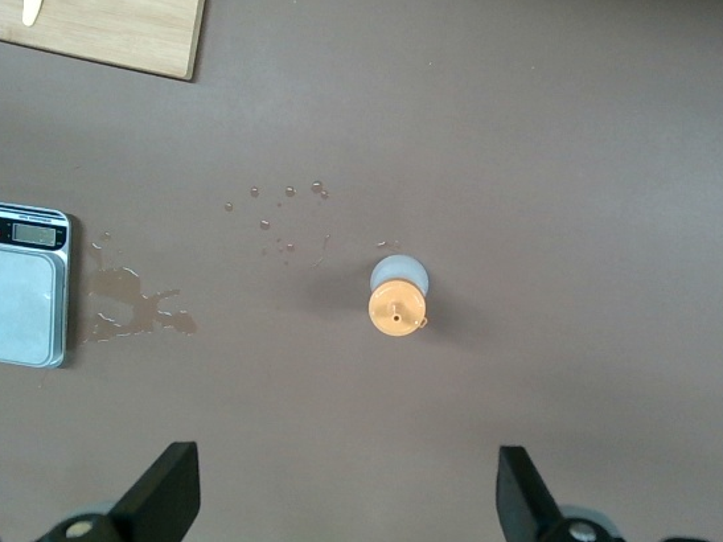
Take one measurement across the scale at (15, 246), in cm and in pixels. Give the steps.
Actual size: about 19.7 cm
Edge pixels: (8, 363), (16, 205)
Size in pixels = sqrt((16 - 8)^2 + (363 - 205)^2) = 158 px
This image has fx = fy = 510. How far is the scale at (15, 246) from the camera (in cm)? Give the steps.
Depth = focal length * actual size / size in pixels = 510 * 19.7 / 158 = 63.6 cm
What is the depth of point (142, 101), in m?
0.621
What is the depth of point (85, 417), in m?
0.684
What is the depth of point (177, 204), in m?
0.636
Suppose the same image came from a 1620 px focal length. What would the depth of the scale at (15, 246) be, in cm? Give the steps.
Depth = focal length * actual size / size in pixels = 1620 * 19.7 / 158 = 202.0 cm
